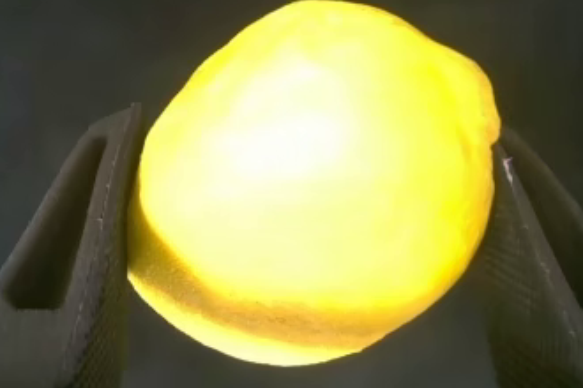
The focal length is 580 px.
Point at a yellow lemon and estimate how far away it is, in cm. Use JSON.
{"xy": [315, 193], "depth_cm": 9.4}
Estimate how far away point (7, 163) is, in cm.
24.4
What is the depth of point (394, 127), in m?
0.098
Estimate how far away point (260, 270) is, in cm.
10.0
